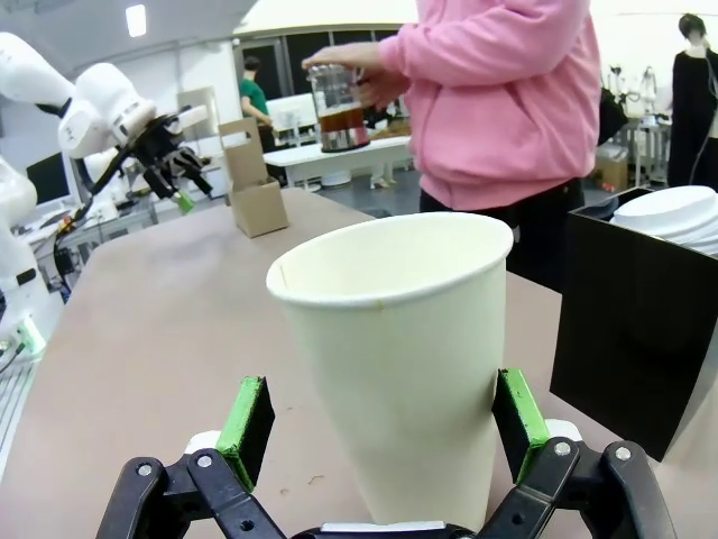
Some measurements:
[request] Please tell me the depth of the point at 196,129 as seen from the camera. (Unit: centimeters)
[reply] ~578.5 cm.
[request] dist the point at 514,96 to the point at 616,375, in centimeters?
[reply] ~44.1 cm.
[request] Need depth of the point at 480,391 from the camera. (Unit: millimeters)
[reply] ~125 mm.
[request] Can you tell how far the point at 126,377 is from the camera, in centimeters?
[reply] ~37.5 cm.
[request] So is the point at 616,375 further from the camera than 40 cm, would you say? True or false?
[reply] False.
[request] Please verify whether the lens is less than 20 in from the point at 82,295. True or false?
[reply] False.
